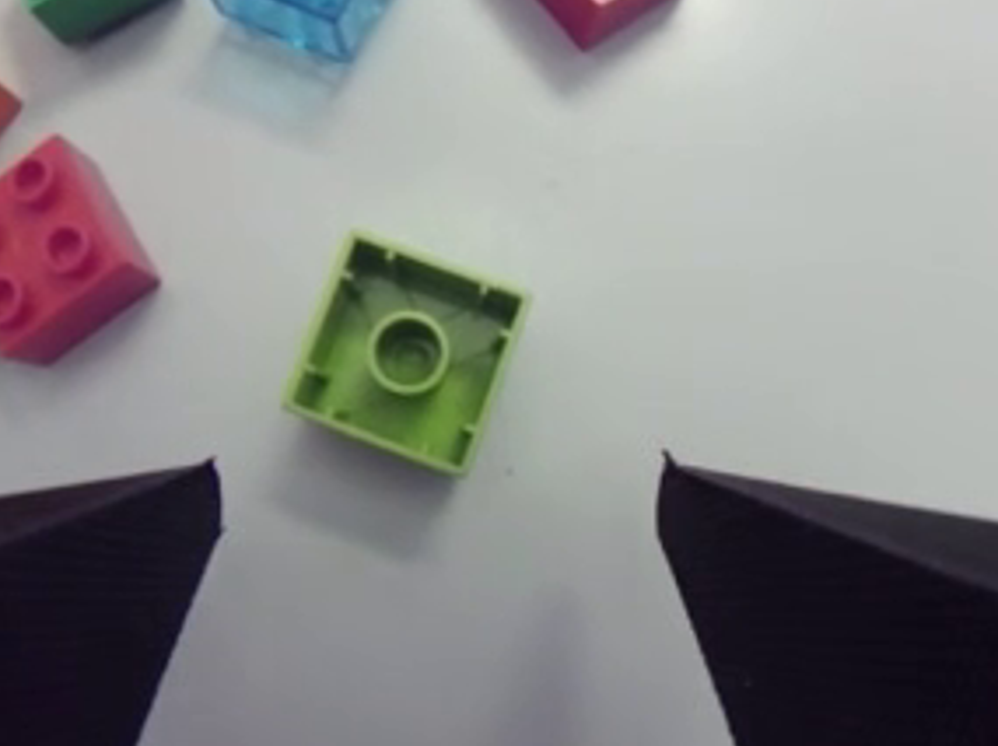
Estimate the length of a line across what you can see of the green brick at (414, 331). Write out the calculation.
Physical size ≈ 3.2 cm
Edge pixels: (373, 442), (439, 265)
Apparent size = √((439 − 373)² + (442 − 265)²) = 189 px
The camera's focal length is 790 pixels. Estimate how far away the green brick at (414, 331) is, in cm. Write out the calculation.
Depth = focal length × physical size ÷ apparent size = 790 × 3.2 ÷ 189 = 13.4 cm
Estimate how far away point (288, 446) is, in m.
0.145
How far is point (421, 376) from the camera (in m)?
0.131
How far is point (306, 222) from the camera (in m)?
0.153
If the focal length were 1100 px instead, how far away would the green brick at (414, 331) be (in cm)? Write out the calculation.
Depth = focal length × physical size ÷ apparent size = 1100 × 3.2 ÷ 189 = 18.6 cm
